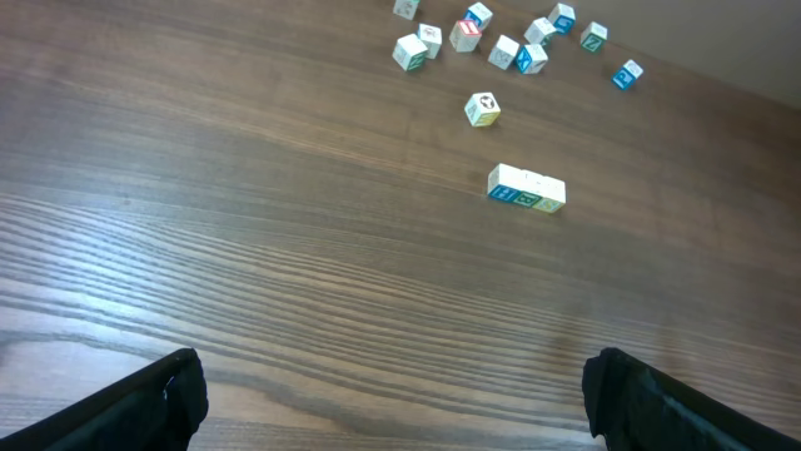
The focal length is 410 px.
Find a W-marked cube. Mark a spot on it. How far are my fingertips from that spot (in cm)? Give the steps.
Where the fingertips would meet: at (397, 371), depth: about 9.5 cm
W-marked cube: at (482, 108), depth: about 51.0 cm
Forward = object depth - fingertip depth = 51.0 - 9.5 = 41.5 cm
Right of the fingertips: about 10.2 cm
Down from the fingertips: about -18.3 cm
Straight-line distance = sqrt(forward^2 + right^2 + down^2) = sqrt(41.5^2 + 10.2^2 + (-18.3)^2) = 46.5 cm
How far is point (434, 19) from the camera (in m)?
0.60
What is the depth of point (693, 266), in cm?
54.2
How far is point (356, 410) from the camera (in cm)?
35.7
